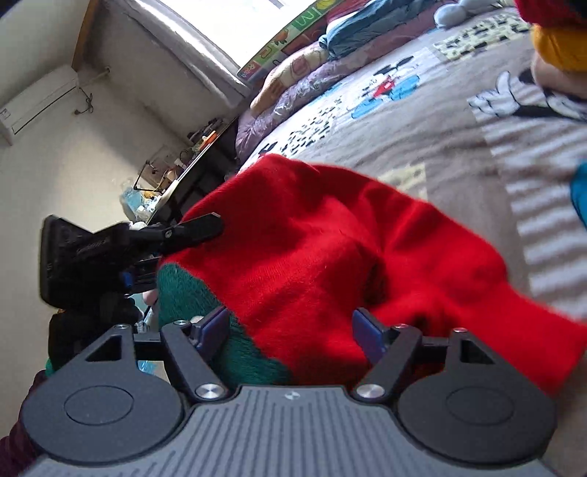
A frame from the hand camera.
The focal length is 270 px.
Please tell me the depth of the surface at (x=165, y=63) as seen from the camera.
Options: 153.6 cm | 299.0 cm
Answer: 153.6 cm
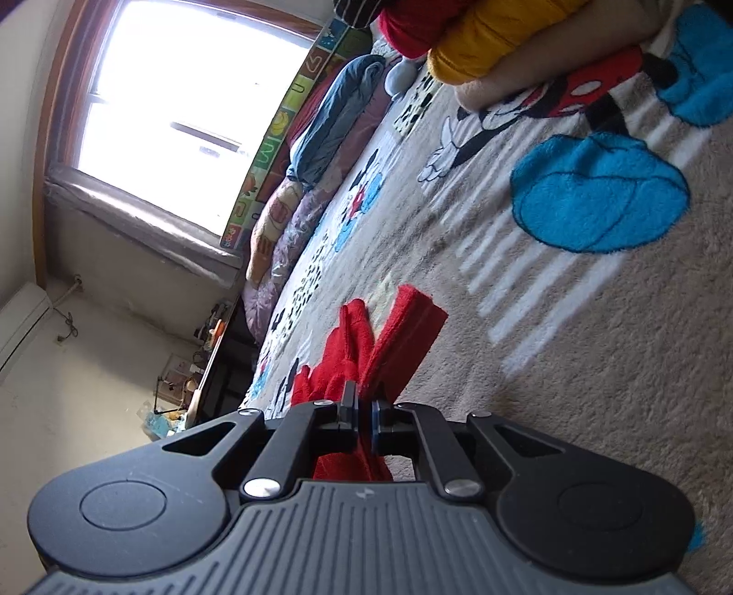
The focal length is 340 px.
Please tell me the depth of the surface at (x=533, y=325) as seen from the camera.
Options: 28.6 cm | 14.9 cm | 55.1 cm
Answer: 14.9 cm
